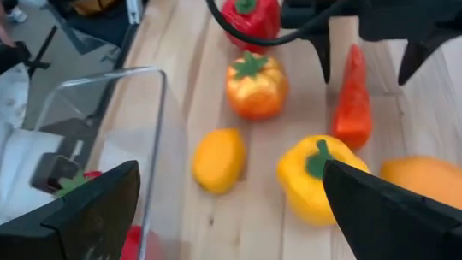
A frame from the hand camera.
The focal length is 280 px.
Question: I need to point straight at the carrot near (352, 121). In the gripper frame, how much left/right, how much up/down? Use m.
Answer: 0.135 m right / 0.035 m down

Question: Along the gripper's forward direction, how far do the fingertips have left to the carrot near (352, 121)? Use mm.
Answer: 167 mm

